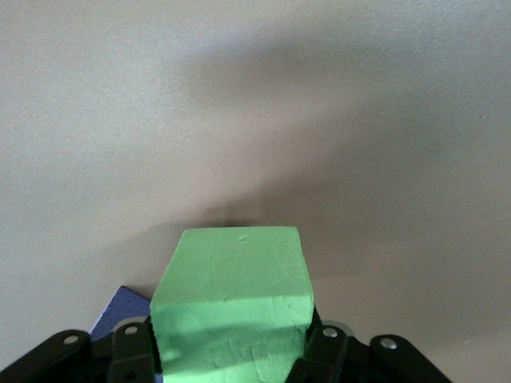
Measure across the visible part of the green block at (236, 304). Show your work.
True size ~ 5.8 cm
Opposite edges: (151, 304), (313, 304)
Size in the image = 313 - 151 = 162 px
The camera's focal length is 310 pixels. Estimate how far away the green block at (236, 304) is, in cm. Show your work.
Distance = focal length * true size / size in the image = 310 * 5.8 / 162 = 11.1 cm
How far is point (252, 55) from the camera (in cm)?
16.8
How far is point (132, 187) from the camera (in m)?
0.191
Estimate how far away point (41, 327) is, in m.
0.225
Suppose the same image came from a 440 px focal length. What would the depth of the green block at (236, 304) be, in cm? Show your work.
Distance = focal length * true size / size in the image = 440 * 5.8 / 162 = 15.8 cm
